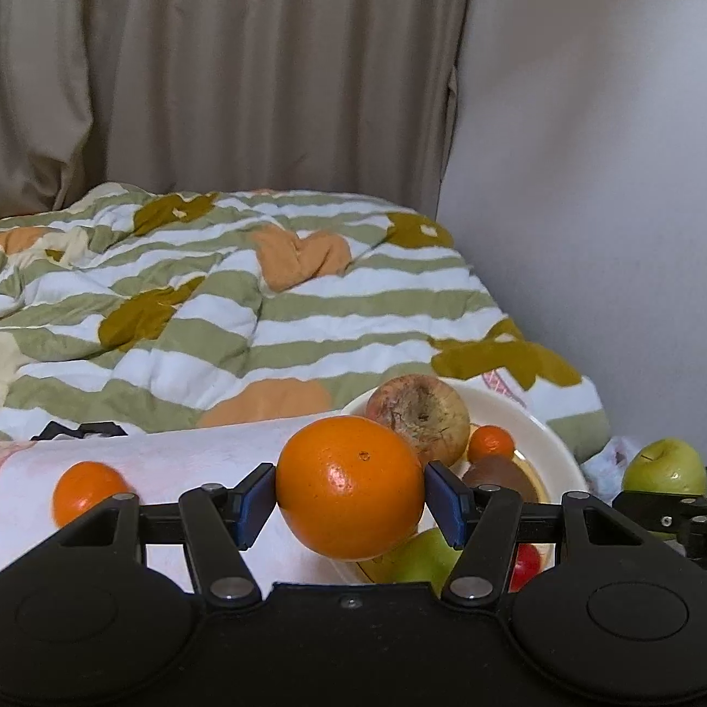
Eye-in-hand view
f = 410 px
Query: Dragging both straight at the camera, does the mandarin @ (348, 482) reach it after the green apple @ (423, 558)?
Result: No
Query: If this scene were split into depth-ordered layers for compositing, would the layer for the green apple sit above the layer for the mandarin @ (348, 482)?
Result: No
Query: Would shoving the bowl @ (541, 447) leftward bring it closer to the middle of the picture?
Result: Yes
